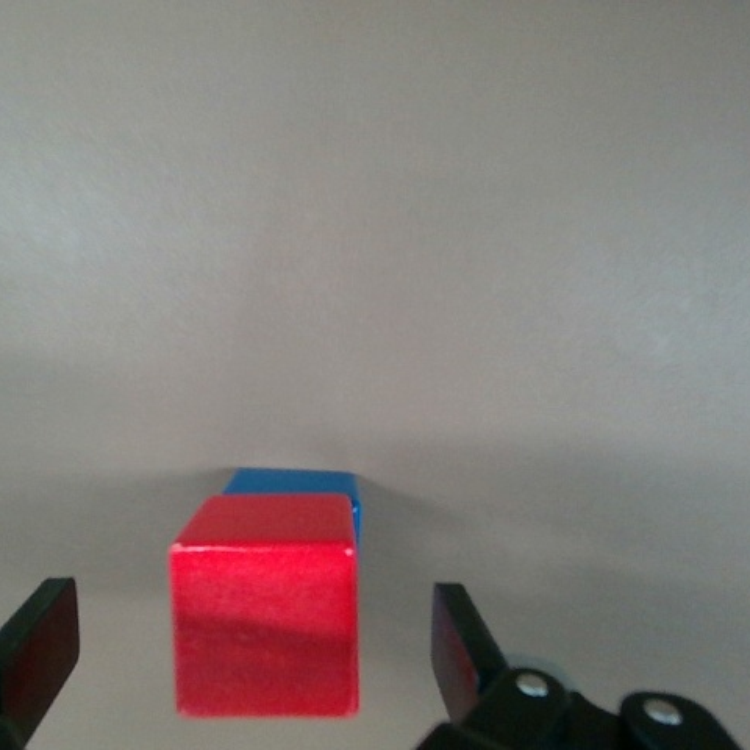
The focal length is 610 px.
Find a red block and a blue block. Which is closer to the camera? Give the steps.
Red block: at (260, 563), depth ≈ 15.8 cm
Blue block: at (250, 480), depth ≈ 23.9 cm
Comparison: 15.8 < 23.9
Answer: red block
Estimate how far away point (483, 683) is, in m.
0.112
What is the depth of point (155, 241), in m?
0.253
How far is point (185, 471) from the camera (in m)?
0.258
